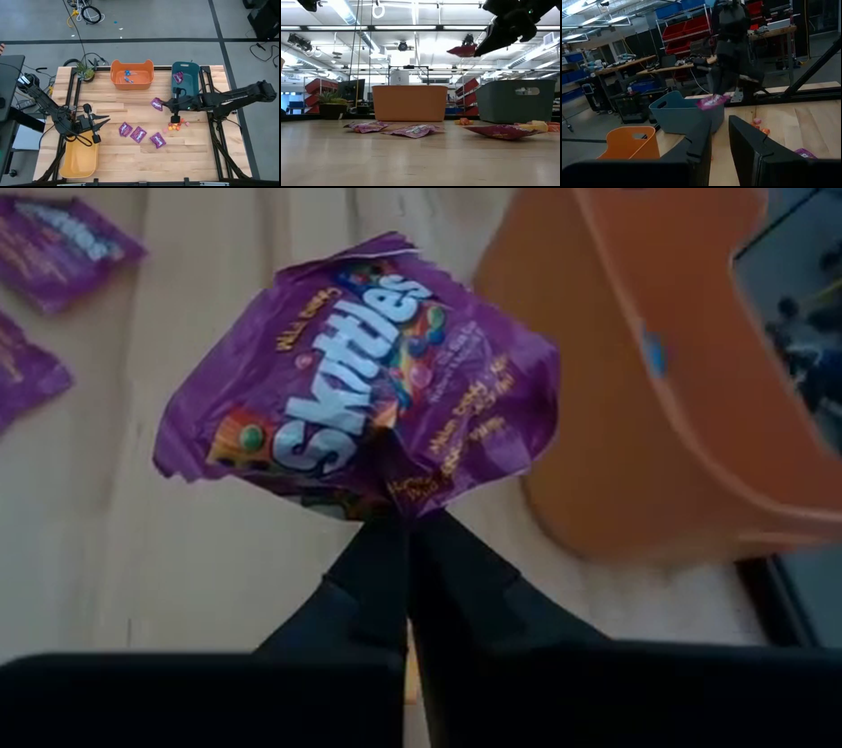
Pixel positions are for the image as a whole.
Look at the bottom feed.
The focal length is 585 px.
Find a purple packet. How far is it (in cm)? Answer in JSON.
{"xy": [358, 388], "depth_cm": 9.4}
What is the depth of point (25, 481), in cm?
25.4
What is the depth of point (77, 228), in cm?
31.8
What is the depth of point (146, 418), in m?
0.288
